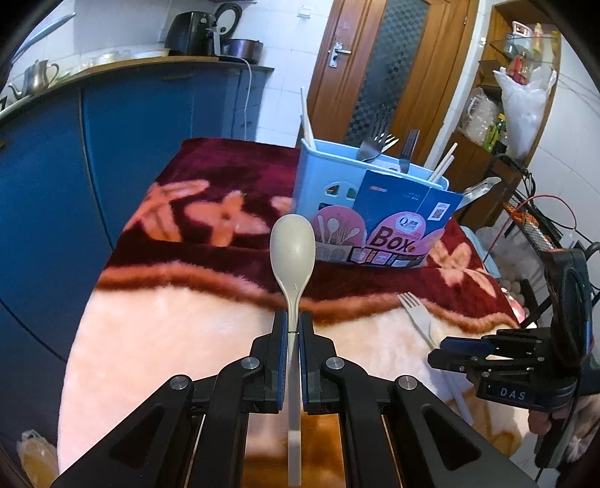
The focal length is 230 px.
### is the spot at (266,219) further away than 0.6 m from cam
No

### Pick the farther one: the spoon at (292,251) or the spot at (435,218).
The spot at (435,218)

### Quick one: depth of the spot at (432,100), in m?
~0.996 m

### Checking: how far is the spot at (381,307) from my camera right now, in m?
~0.213 m

### the depth at the spot at (165,264), in m?
~0.195 m

### Compute the depth of the spot at (353,180) in camera coordinates. (Unit: m)
~0.188 m

### Quick one: depth of the spot at (130,390), in m?
~0.113 m

